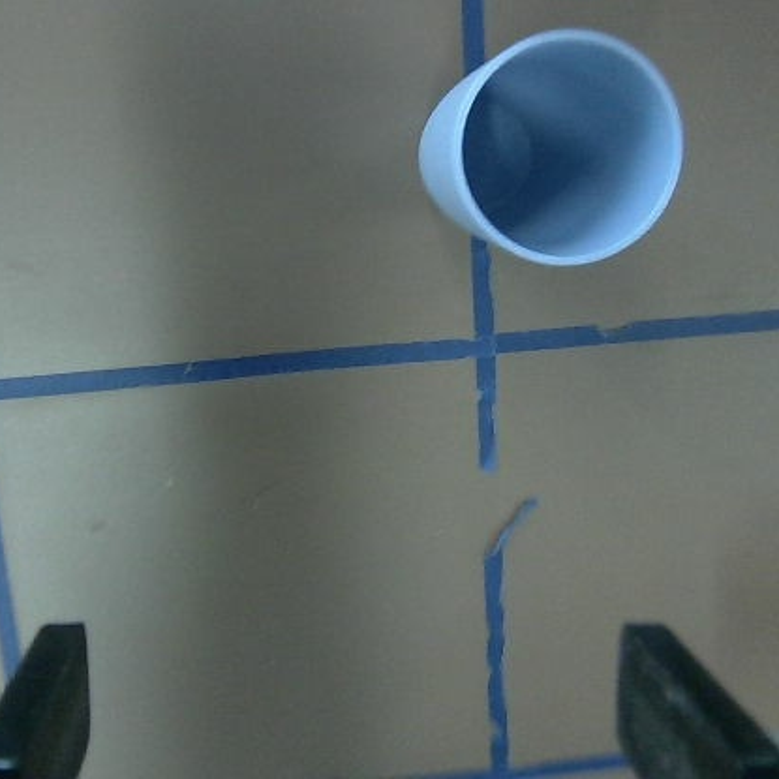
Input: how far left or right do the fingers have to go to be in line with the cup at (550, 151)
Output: Roughly 105 mm right for the cup at (550, 151).
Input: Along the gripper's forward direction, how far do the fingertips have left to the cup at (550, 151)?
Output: 235 mm more.
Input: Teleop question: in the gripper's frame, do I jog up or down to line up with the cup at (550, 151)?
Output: Move up.
